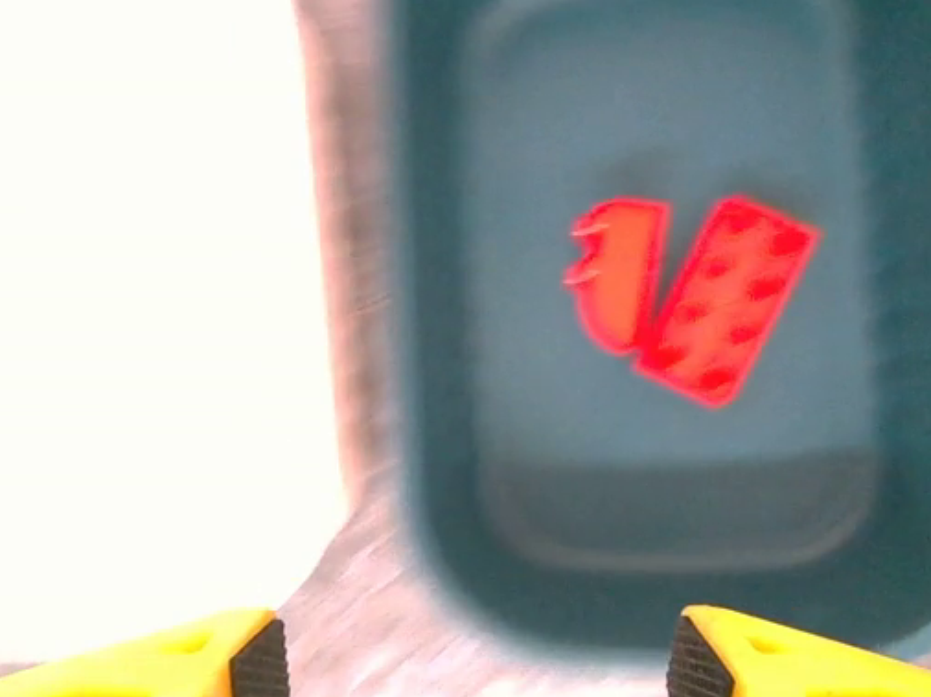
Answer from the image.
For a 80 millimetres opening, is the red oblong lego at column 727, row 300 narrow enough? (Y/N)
Y
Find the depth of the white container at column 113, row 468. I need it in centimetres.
It's roughly 30.4 centimetres from the lens.
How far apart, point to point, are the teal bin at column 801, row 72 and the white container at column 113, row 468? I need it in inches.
Roughly 12.2 inches in a straight line.
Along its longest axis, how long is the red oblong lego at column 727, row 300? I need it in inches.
Somewhere around 2.6 inches.
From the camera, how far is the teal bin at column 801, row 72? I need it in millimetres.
Maybe 250 millimetres.
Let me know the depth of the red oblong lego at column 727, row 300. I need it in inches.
It's about 9.3 inches away.
